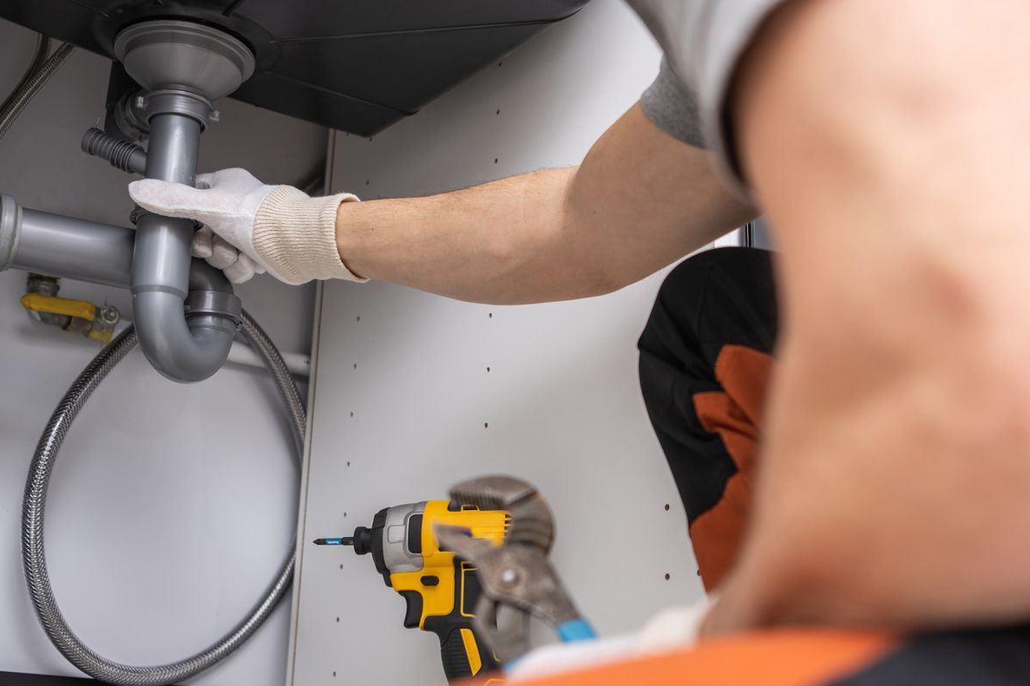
1. depth from camera for the spot at pixel (214, 423)
around 1.55 meters
2. What is the depth value of the corrugated gray hose @ (41, 490)?
around 1.38 meters
3. What is the depth value of the yellow and black power drill?
around 1.27 meters
4. So how far away from us is the white work glove @ (254, 225) in this picture?
around 1.29 meters
5. Give me the depth of the spot at pixel (547, 371).
around 1.31 meters
6. Give me the range from the camera to the spot at pixel (412, 395).
around 1.45 meters
7. How far is the spot at pixel (67, 388) from where the picture was taken?
around 1.46 meters
